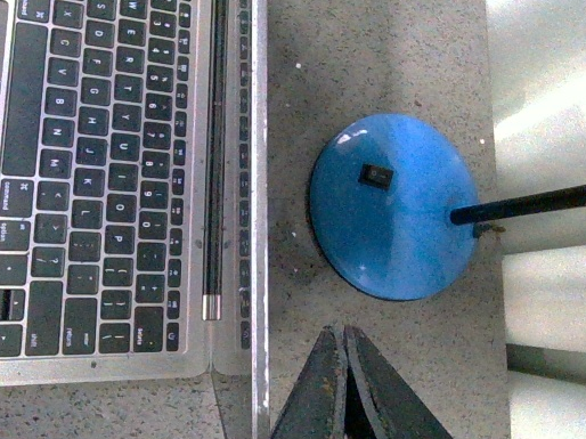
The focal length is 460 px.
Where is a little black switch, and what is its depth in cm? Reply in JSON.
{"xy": [381, 173], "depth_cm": 30.3}
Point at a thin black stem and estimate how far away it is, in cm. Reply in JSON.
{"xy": [555, 202], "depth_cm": 24.5}
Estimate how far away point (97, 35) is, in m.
0.28
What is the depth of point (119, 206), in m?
0.27
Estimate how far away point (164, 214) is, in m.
0.28
